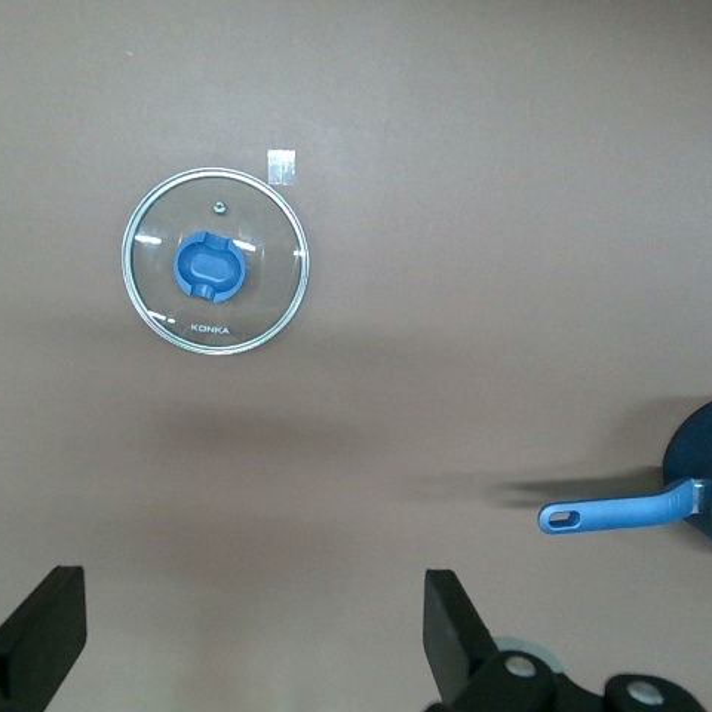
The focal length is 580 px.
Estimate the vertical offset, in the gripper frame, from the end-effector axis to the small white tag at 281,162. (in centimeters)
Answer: up 21.1
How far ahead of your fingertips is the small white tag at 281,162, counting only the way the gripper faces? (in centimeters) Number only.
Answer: 37.6
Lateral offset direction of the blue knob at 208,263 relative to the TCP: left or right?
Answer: left
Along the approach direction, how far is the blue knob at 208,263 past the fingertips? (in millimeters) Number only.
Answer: 327
